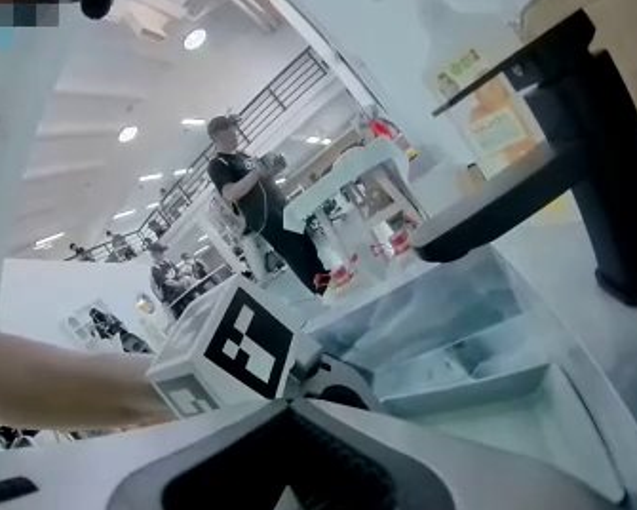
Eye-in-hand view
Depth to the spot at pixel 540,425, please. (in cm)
approx. 22.3 cm
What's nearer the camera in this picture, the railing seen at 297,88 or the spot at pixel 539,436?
the spot at pixel 539,436
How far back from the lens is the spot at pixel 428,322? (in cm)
approx. 41.7 cm
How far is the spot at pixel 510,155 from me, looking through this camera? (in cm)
approx. 25.7 cm
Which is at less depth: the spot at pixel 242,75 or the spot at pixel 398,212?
the spot at pixel 398,212
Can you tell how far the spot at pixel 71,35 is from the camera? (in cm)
approx. 109.9 cm
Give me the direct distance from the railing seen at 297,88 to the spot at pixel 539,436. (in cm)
approx. 721.1 cm
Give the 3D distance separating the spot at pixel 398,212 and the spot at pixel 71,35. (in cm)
approx. 217.6 cm
